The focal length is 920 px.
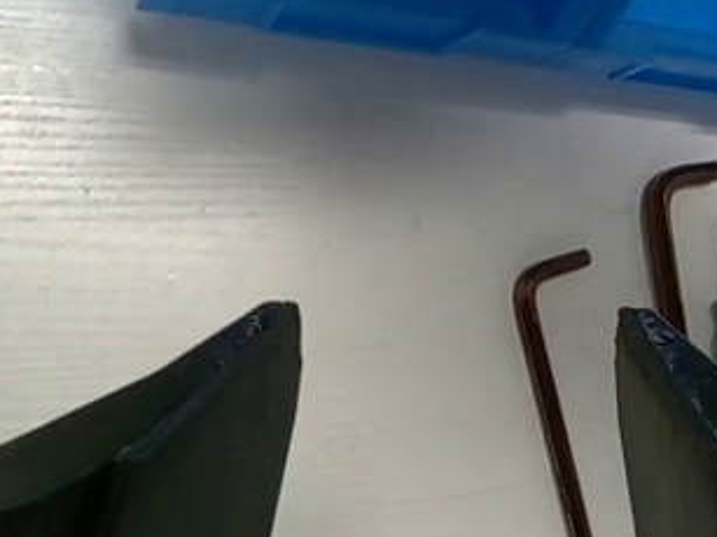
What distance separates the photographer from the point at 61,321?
322mm

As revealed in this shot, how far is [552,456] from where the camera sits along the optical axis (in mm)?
387

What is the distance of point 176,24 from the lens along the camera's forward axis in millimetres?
339

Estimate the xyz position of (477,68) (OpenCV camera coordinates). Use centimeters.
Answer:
(5.1, -8.5, 38.3)

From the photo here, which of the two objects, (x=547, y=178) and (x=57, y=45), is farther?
(x=547, y=178)

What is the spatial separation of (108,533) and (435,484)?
298 mm

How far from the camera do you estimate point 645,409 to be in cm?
11.6

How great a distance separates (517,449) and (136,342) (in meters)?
0.160

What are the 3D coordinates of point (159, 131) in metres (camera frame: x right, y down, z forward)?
(-0.069, -0.049, 0.336)

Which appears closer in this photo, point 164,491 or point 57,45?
point 164,491

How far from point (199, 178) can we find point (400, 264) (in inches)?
3.31

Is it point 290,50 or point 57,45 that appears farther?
point 290,50

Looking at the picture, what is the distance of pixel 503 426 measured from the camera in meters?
0.381

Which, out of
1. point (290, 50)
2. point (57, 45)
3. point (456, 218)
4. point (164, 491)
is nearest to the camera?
point (164, 491)

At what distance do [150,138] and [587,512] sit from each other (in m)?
0.237

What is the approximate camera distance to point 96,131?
328mm

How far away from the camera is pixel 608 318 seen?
402mm

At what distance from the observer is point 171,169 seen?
1.103 ft

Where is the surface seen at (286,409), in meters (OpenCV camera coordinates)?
(-0.011, 0.022, 0.146)

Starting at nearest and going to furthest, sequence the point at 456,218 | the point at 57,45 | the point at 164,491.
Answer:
the point at 164,491 < the point at 57,45 < the point at 456,218

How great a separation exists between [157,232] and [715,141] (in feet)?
0.878

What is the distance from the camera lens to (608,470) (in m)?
0.399

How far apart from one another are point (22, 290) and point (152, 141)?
6.6 cm
